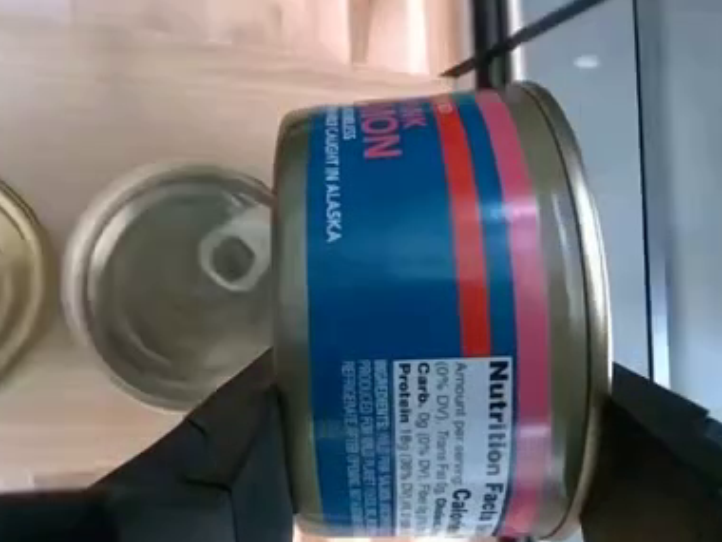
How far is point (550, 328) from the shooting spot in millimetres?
80

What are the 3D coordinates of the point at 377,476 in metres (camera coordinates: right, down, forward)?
(0.002, 0.029, 0.087)

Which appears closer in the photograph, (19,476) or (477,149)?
(477,149)

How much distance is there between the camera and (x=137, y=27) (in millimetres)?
322

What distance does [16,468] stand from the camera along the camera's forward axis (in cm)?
25.6

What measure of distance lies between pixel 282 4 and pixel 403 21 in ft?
0.28

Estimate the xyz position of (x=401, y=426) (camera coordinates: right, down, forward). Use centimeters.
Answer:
(0.6, 2.1, 8.3)

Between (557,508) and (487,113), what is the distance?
0.06 meters

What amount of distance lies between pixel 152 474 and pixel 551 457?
0.174ft

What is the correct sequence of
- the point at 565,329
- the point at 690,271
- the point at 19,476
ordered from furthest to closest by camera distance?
1. the point at 690,271
2. the point at 19,476
3. the point at 565,329

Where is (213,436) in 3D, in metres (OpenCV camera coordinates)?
(-0.017, 0.019, 0.071)

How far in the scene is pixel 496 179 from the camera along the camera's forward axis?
3.31 inches

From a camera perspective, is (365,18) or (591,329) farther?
(365,18)

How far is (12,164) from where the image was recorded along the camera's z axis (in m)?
0.27

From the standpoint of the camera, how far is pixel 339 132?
0.09 m

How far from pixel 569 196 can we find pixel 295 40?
31.5 centimetres

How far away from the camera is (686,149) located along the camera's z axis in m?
2.01

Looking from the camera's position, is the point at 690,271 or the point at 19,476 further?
the point at 690,271

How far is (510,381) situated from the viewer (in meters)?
0.08

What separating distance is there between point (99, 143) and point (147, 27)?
83mm

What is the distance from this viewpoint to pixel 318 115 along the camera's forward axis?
9.7 cm

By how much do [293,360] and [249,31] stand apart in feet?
1.02

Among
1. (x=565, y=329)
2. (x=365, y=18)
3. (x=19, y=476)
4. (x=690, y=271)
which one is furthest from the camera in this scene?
(x=690, y=271)
